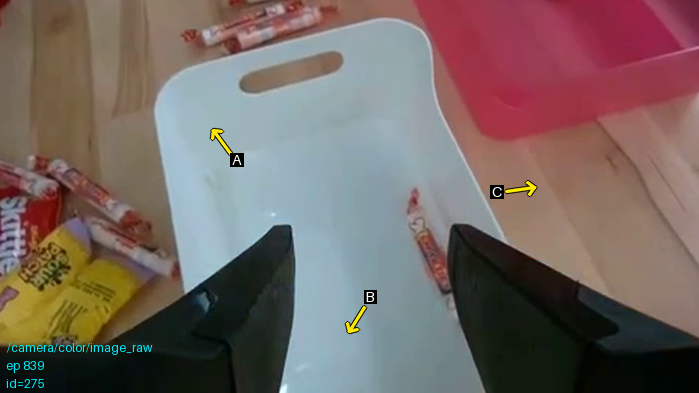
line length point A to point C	19.3 centimetres
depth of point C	28.8 centimetres
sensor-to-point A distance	26.1 centimetres
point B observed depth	24.9 centimetres
